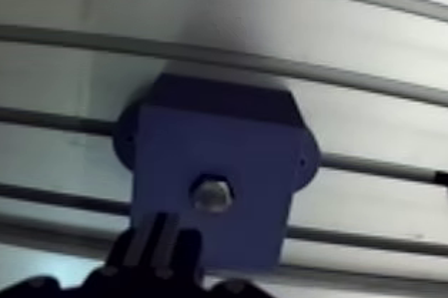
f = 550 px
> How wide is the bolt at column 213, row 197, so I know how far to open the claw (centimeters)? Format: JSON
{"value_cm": 1.8}
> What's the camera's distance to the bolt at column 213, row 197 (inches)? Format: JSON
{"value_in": 9.8}
